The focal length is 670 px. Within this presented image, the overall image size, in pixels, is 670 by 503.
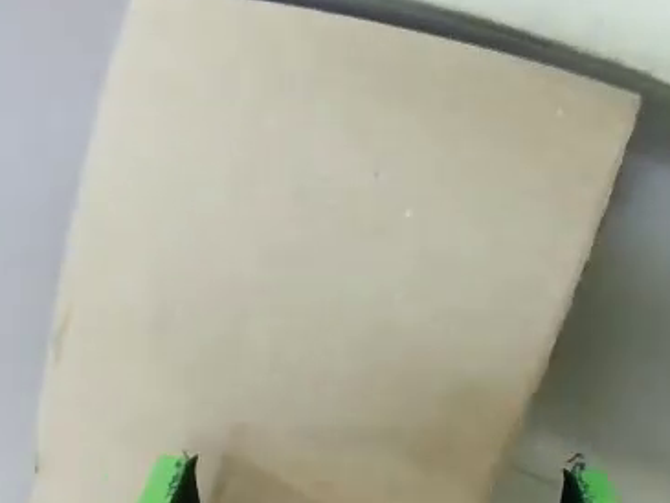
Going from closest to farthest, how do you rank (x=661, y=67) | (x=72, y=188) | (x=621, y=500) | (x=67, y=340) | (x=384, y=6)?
(x=661, y=67) < (x=384, y=6) < (x=67, y=340) < (x=621, y=500) < (x=72, y=188)

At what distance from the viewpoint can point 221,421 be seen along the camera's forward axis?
149 millimetres

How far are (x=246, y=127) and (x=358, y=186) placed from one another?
29 millimetres

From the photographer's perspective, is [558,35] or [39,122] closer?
[558,35]

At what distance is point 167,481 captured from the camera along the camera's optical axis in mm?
124

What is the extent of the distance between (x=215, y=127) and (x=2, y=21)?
246mm

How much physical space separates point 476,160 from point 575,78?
24mm

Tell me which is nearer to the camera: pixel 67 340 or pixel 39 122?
pixel 67 340

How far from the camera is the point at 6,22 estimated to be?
31.2cm

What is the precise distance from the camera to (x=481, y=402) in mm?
125

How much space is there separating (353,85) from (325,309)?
0.046 m

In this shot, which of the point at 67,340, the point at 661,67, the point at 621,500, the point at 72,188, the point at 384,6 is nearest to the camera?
the point at 661,67

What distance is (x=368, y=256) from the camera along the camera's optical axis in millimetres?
132

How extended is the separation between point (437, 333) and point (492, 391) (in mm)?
16

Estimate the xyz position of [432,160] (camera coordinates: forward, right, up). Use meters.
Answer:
(0.126, 0.019, 0.018)

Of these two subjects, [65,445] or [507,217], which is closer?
[507,217]

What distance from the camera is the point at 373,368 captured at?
0.438 feet

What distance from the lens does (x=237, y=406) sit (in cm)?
14.7

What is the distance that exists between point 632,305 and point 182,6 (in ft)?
0.560

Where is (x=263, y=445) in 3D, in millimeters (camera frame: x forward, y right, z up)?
(145, -16, -44)

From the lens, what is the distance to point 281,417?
14.3 cm

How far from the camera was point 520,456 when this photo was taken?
230 mm

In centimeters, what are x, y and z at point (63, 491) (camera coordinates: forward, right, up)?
(17.4, -8.0, -6.8)
